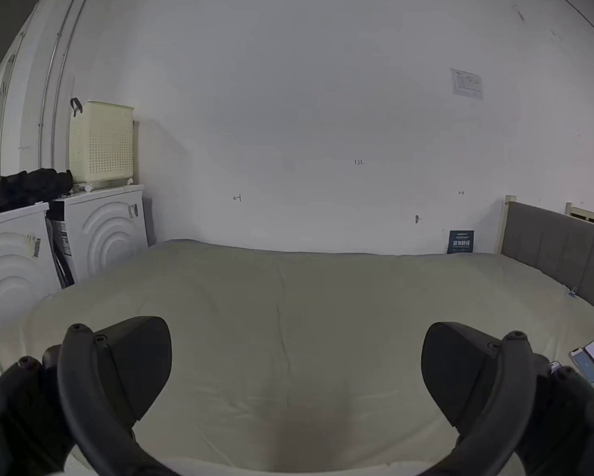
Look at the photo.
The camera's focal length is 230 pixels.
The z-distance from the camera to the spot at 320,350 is 50.2 centimeters.
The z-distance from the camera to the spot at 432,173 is 104.4 centimeters.
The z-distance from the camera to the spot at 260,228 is 123.5 centimeters.
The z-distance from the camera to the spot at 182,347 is 47.4 centimeters.
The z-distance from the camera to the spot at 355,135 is 104.1 centimeters.
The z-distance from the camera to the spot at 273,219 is 121.0 centimeters.
